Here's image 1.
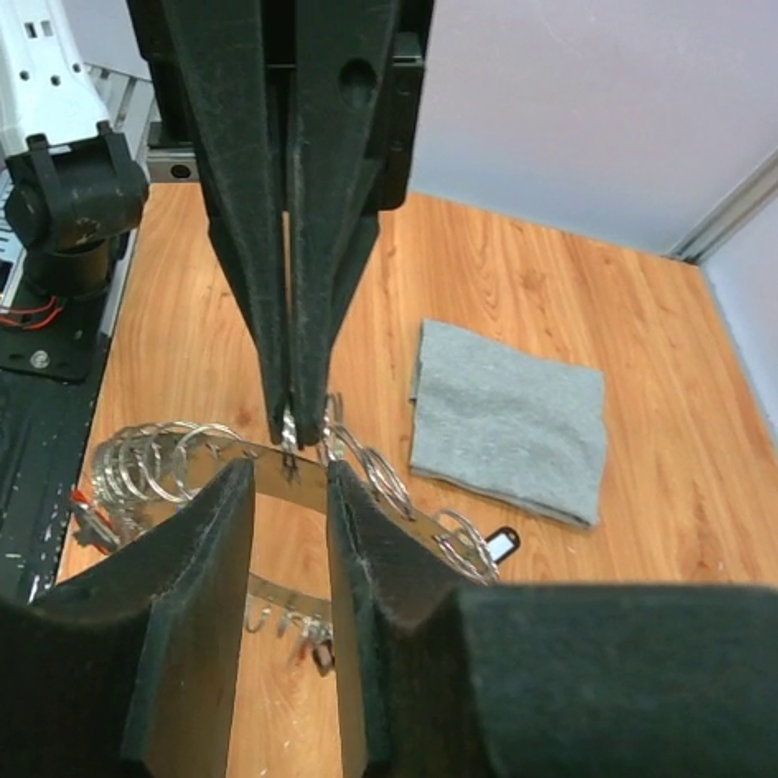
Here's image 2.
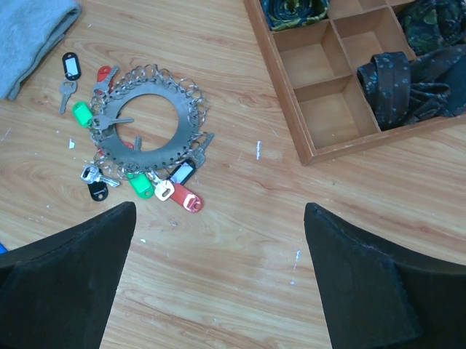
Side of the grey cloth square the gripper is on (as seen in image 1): left
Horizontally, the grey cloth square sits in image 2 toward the left.
